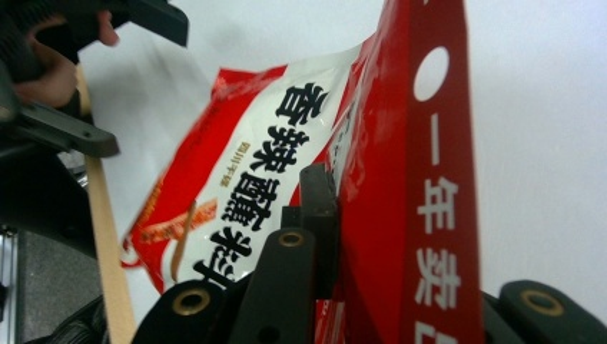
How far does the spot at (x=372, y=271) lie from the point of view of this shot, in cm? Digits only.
6.7
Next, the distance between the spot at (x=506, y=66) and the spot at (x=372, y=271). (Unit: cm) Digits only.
17.2
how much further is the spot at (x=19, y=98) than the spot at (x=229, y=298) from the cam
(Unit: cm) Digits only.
9.3
